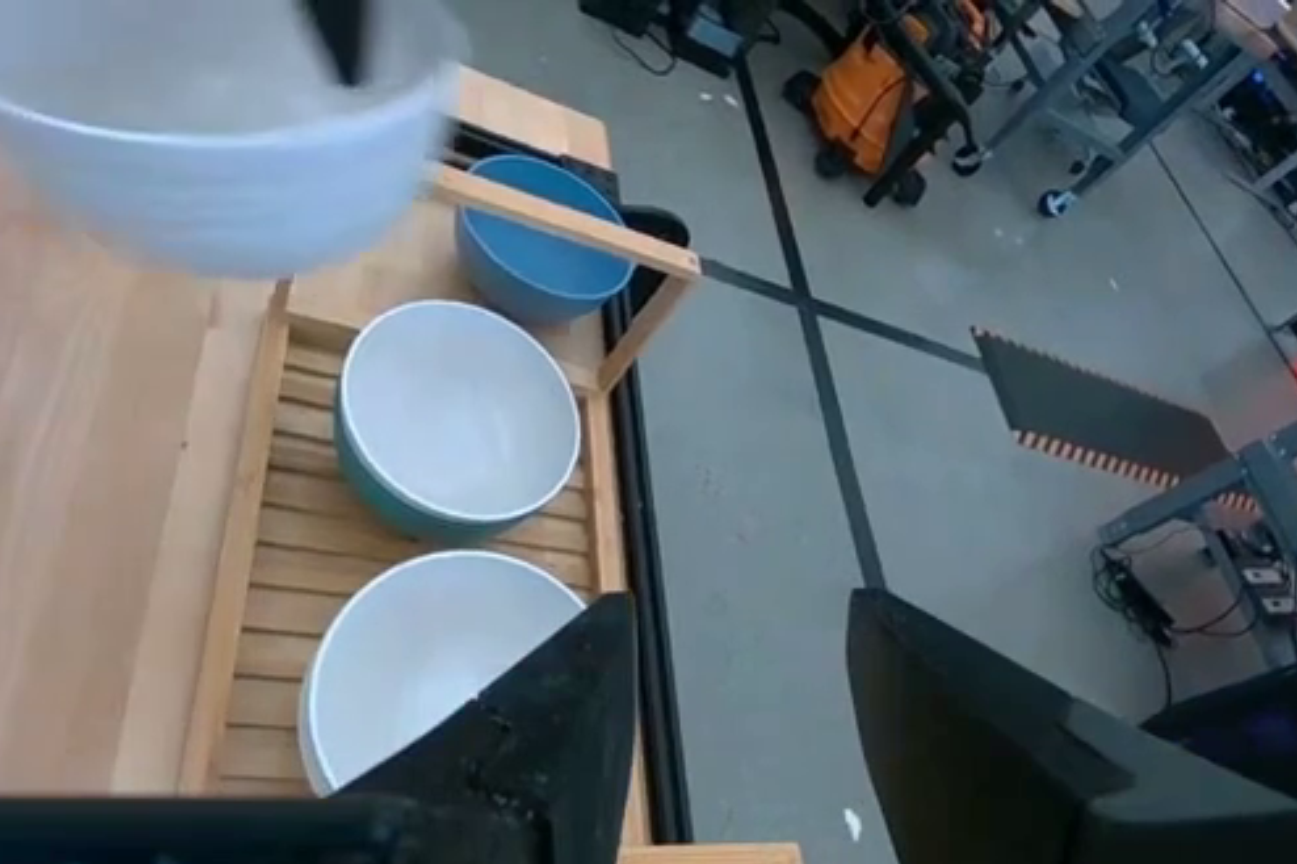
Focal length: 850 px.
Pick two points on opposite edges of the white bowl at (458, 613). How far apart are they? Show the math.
True size ≈ 13.4 cm
Edge pixels: (301, 734), (520, 563)
Apparent size = √((520 − 301)² + (734 − 563)²) = 278 px
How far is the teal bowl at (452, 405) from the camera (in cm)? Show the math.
True size ≈ 15.0 cm
Edge pixels: (334, 421), (576, 421)
Apparent size = 576 − 334 = 242 px
Depth = focal length × true size ÷ apparent size = 850 × 15.0 ÷ 242 = 52.7 cm
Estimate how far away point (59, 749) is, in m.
0.405
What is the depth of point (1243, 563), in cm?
249.8
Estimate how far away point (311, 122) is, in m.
0.327
